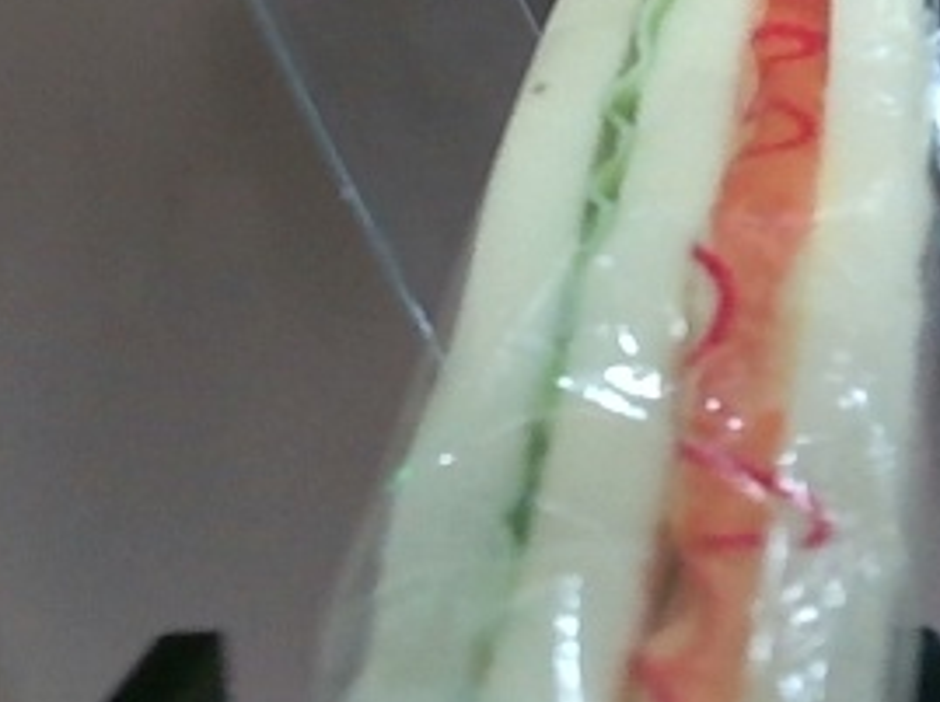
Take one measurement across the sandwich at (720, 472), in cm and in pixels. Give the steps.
Actual size ≈ 5.1 cm
Endpoints: (408, 455), (913, 484)
Size in pixels = √((913 − 408)² + (484 − 455)²) = 506 px
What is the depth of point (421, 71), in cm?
35.3
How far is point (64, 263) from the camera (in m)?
0.375
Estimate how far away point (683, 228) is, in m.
0.147
